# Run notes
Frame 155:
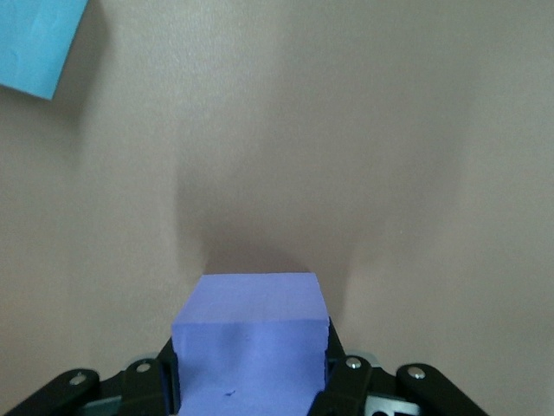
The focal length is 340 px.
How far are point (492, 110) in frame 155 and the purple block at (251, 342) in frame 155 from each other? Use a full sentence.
Measured point to point, point (492, 110) in frame 155 and the purple block at (251, 342) in frame 155 are 16.5 centimeters apart.
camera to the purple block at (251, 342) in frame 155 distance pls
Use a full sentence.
From where the picture was taken, the purple block at (251, 342) in frame 155 is about 12.2 centimeters away.
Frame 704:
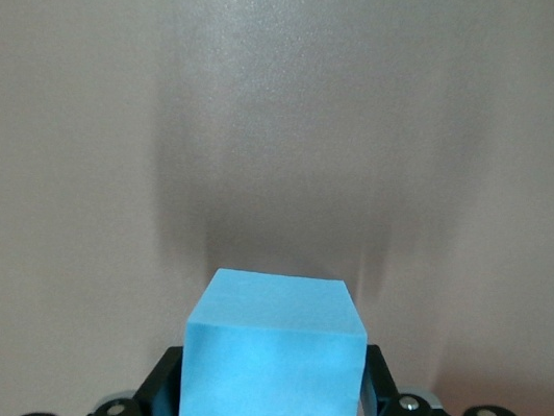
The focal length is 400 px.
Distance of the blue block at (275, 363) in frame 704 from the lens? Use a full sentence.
Along the camera's viewing axis, the blue block at (275, 363) in frame 704 is 12.9 centimeters out.
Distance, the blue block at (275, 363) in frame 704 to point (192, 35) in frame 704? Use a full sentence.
The direct distance between the blue block at (275, 363) in frame 704 and point (192, 35) in frame 704 works out to 13.6 centimeters.
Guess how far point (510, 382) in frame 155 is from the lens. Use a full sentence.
Seen from the camera, point (510, 382) in frame 155 lies at a depth of 19.5 centimeters.
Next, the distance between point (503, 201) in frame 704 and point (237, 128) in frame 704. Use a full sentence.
The actual distance between point (503, 201) in frame 704 and point (237, 128) in frame 704 is close to 12.5 centimeters.
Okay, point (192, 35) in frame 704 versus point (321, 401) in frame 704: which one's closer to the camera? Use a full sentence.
Comparing point (192, 35) in frame 704 and point (321, 401) in frame 704, the smaller distance from the camera belongs to point (321, 401) in frame 704.
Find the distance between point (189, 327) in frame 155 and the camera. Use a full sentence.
The camera sees point (189, 327) in frame 155 at a depth of 12.0 centimeters.
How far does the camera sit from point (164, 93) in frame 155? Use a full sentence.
Seen from the camera, point (164, 93) in frame 155 lies at a depth of 16.5 centimeters.
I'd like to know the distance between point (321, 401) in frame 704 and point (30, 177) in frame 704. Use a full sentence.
A string stretched from point (321, 401) in frame 704 to point (30, 177) in frame 704 would measure 15.6 centimeters.
